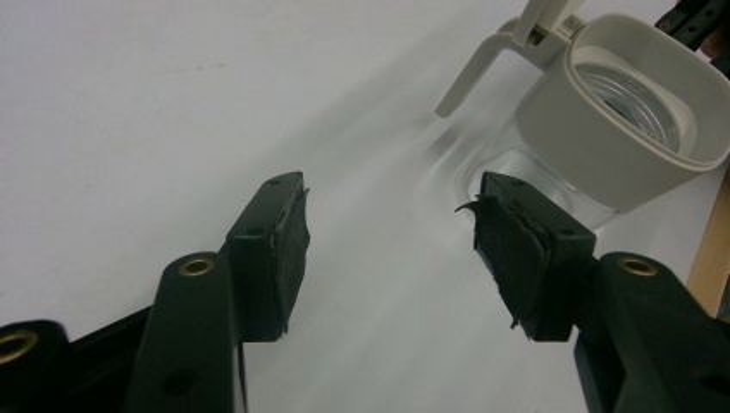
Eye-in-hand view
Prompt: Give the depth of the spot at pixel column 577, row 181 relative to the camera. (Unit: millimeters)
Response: about 161 mm

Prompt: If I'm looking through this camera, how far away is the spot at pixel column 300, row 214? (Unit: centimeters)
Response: about 9.9 cm

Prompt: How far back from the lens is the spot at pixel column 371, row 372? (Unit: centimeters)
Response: about 17.8 cm

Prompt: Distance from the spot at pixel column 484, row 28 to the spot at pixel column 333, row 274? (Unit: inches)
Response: about 10.2 in

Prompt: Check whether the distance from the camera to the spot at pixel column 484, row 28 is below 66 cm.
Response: yes

